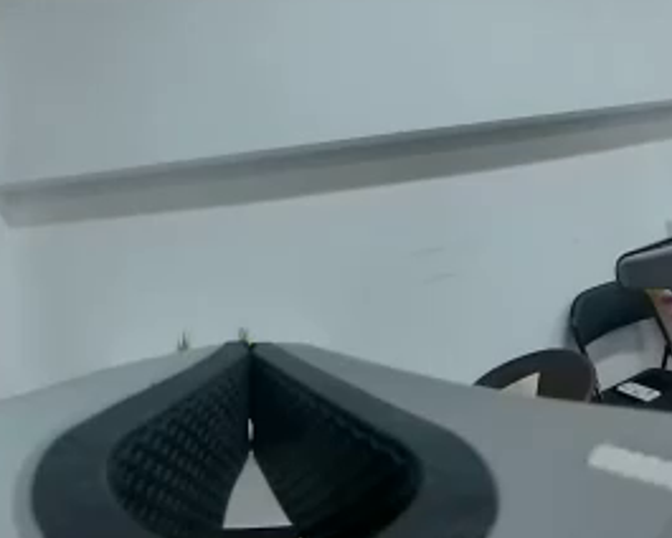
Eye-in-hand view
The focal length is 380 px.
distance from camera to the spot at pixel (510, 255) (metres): 1.54
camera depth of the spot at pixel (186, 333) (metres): 1.38
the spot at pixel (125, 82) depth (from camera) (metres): 1.14
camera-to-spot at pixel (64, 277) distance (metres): 1.30
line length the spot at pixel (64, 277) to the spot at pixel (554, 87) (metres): 2.11
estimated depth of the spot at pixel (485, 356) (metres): 1.55
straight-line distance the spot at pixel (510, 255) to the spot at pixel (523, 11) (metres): 1.02
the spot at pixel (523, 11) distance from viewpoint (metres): 1.36
